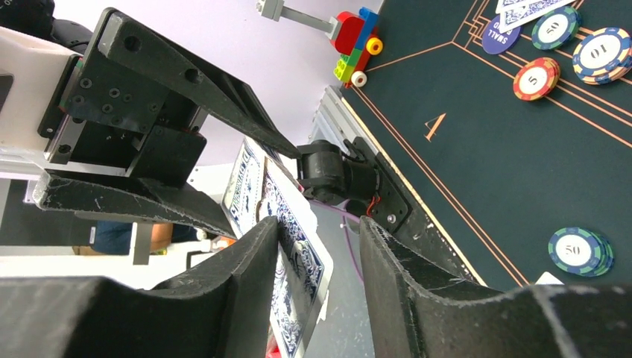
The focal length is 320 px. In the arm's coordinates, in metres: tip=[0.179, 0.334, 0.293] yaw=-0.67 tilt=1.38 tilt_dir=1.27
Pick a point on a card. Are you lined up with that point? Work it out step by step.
Card: at (521, 14)
Going straight down, the gripper lands at: (599, 265)
Offset right in the image ≈ -0.002 m
Offset up in the image ≈ 0.269 m
Image right, in the arm's axes = (cos(yaw), sin(yaw)) = (cos(-0.67), sin(-0.67)) = (0.784, -0.621)
Image up, in the arm's axes = (-sin(yaw), cos(yaw)) = (0.621, 0.784)
Move = offset right * image right + offset up * image up = -0.002 * (0.784, -0.621) + 0.269 * (0.621, 0.784) = (0.165, 0.212) m
Goal = tip + move = (0.179, 0.334) + (0.165, 0.212) = (0.344, 0.546) m
Distance to move = sqrt(0.165^2 + 0.212^2) = 0.269 m
Lined up (within 0.02 m)? 0.269 >= 0.02, so no
